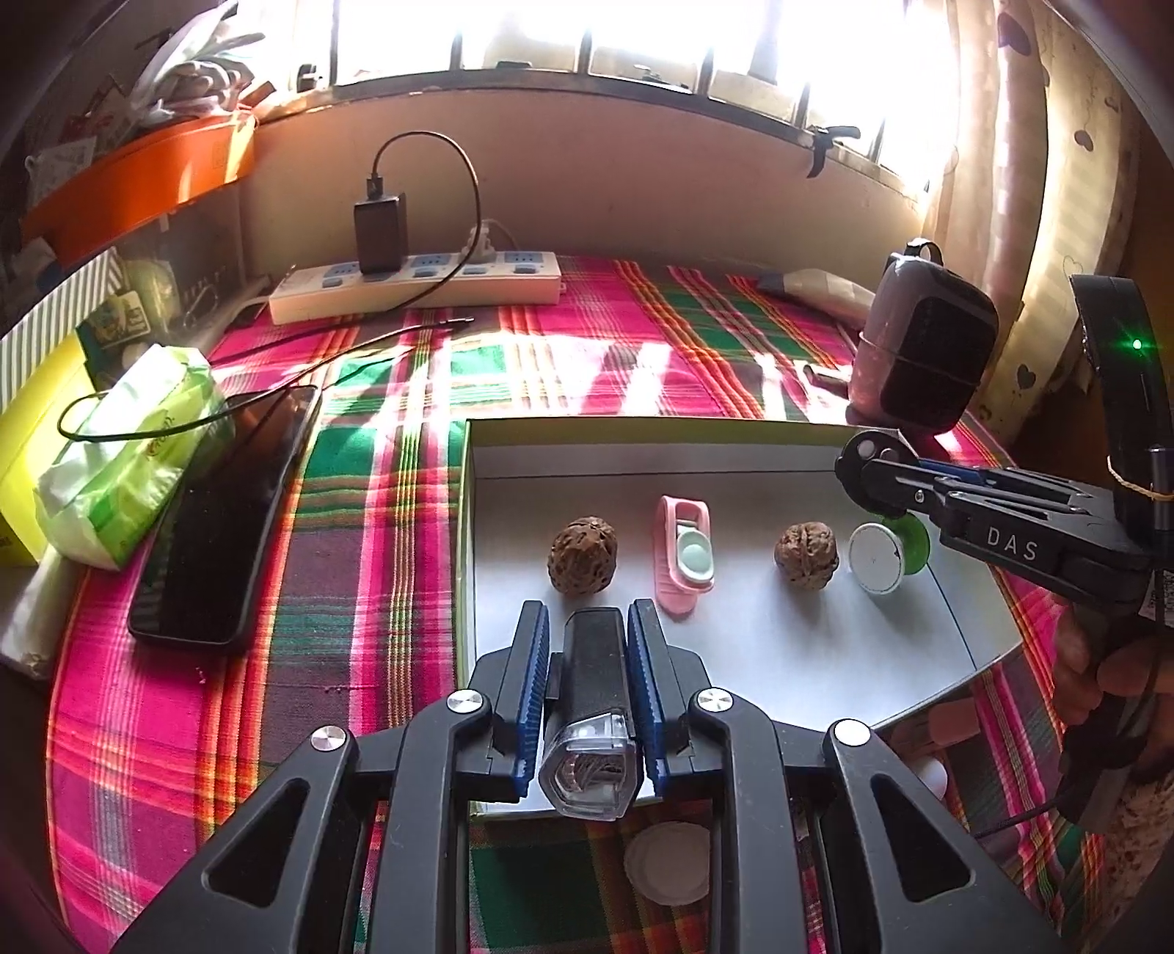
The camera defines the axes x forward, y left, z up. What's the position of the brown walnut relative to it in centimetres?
(15.0, 0.1, -1.9)
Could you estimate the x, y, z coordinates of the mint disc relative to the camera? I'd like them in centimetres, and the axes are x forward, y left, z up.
(16.2, -3.7, -2.0)
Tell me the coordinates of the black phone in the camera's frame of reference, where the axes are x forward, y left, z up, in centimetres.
(16.1, 17.1, -0.7)
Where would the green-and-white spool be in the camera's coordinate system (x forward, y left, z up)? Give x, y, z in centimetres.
(17.1, -13.2, -2.5)
